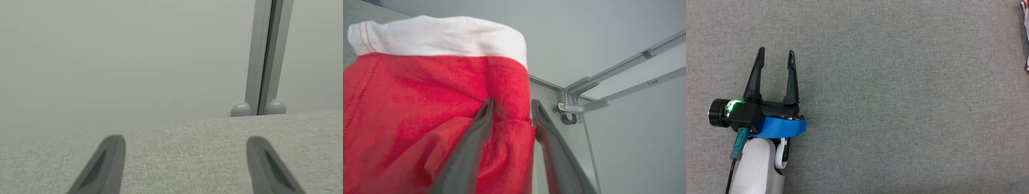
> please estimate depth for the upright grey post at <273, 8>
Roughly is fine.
~0.55 m
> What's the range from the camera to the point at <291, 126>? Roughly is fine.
~0.27 m
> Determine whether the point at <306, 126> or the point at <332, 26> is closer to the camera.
the point at <306, 126>
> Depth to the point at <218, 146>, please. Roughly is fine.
~0.24 m
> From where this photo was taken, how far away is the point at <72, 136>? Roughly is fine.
~0.28 m
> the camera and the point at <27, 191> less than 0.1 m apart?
no
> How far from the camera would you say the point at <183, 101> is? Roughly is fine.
~0.59 m
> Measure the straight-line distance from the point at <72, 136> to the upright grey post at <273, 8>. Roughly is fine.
~0.42 m
